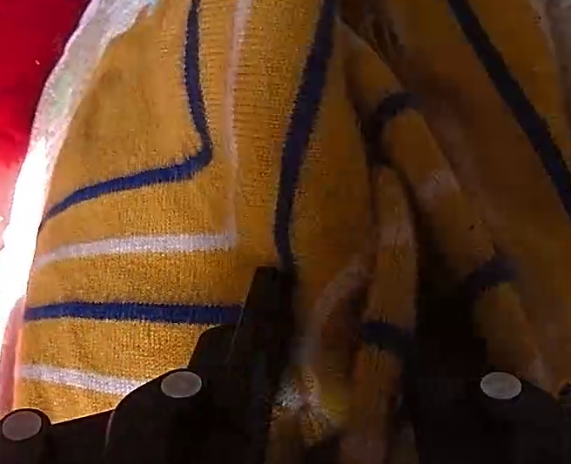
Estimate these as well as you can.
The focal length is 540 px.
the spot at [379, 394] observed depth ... 0.093 m
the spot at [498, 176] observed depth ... 0.114 m
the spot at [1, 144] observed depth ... 0.655 m
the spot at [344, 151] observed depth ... 0.108 m
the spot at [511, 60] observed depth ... 0.120 m
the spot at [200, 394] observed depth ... 0.080 m
